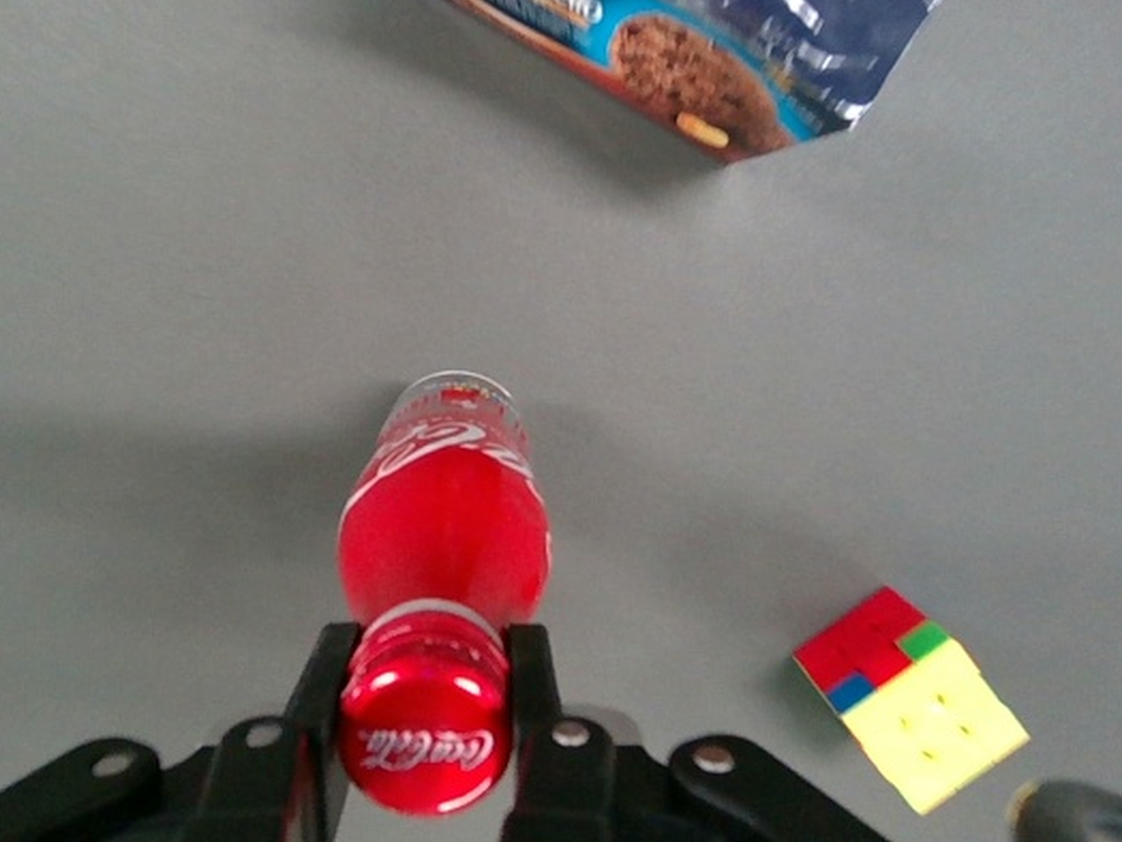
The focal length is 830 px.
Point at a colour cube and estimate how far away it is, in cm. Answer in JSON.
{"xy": [908, 697], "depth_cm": 32.9}
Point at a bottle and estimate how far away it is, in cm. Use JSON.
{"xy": [444, 515], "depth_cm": 18.3}
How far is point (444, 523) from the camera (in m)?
0.181
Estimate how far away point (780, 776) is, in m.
0.097
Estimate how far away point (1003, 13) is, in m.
0.340
